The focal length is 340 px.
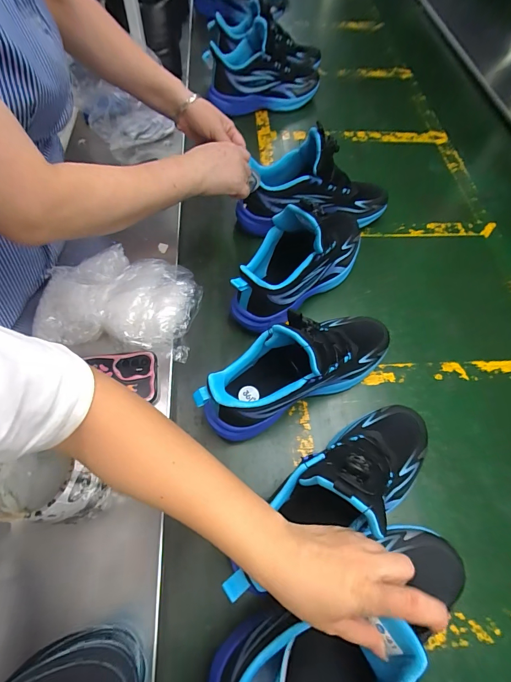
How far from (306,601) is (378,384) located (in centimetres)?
33.1

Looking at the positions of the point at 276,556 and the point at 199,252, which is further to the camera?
the point at 199,252

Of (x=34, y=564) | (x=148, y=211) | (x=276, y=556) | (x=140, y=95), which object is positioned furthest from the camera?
(x=140, y=95)

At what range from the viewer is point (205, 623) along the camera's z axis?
37.0 centimetres

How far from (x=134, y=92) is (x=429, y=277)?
22.65 inches

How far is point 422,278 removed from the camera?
2.027 feet

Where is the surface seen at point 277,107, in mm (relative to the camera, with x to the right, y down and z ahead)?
(56, -581, 857)

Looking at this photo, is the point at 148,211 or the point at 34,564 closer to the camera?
the point at 148,211

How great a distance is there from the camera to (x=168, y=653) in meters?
0.356

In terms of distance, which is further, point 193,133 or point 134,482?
point 193,133

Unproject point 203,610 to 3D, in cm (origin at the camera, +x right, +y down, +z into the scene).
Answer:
(-5.7, 29.4, 37.5)

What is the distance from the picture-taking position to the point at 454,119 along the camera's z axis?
1.006 m

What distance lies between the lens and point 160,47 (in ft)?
2.645

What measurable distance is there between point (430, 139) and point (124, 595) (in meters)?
1.113

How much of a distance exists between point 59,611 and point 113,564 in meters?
0.078

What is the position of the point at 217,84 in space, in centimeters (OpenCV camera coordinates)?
(-8.8, -59.7, 79.9)

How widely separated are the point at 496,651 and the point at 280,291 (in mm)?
477

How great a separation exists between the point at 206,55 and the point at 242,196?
0.534 metres

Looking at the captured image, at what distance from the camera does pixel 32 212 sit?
30.4cm

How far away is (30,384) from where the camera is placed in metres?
0.213

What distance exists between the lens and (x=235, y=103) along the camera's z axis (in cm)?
82.4

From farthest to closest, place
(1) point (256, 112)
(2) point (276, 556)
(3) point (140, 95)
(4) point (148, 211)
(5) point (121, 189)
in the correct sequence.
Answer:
(1) point (256, 112), (3) point (140, 95), (4) point (148, 211), (5) point (121, 189), (2) point (276, 556)

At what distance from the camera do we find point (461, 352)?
549 mm
